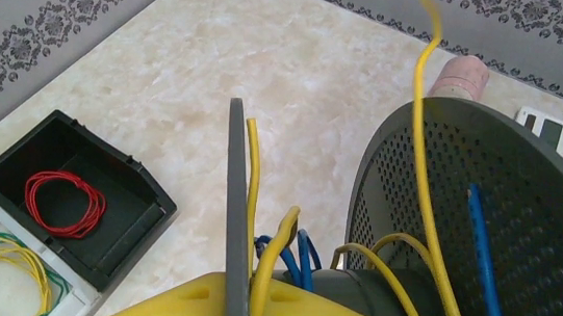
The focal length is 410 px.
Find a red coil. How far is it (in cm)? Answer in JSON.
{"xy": [78, 230], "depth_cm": 47.0}
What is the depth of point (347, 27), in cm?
67.7
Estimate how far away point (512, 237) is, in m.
0.10
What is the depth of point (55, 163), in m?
0.51
